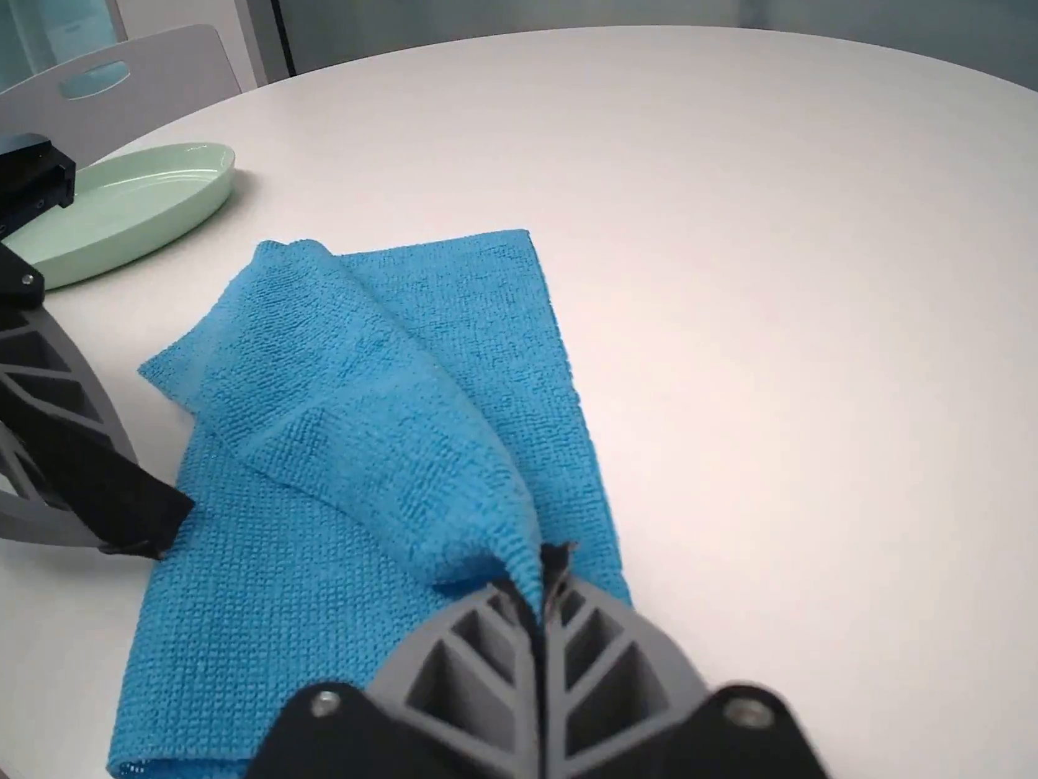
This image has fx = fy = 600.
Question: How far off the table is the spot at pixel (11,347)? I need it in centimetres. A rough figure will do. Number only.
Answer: 6

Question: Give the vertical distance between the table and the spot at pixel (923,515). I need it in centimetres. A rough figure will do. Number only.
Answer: 0

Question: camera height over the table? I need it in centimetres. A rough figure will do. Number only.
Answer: 13

